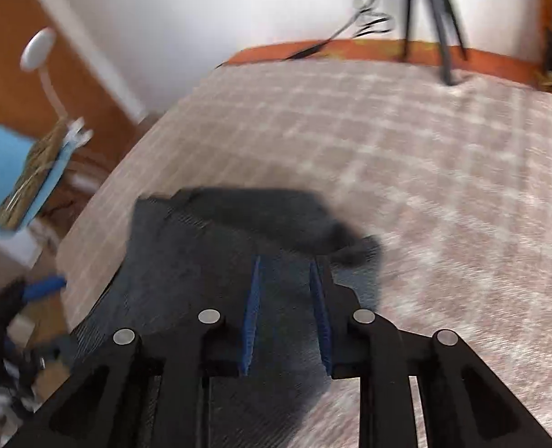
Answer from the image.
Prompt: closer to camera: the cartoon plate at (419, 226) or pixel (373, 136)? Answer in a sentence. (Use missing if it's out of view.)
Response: missing

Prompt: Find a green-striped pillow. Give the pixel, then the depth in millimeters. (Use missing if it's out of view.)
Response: missing

Prompt: Pixel (249, 243) or pixel (102, 280): which one is nearer the camera? Answer in a sentence.
Response: Of pixel (102, 280) and pixel (249, 243), the one nearer the lens is pixel (249, 243).

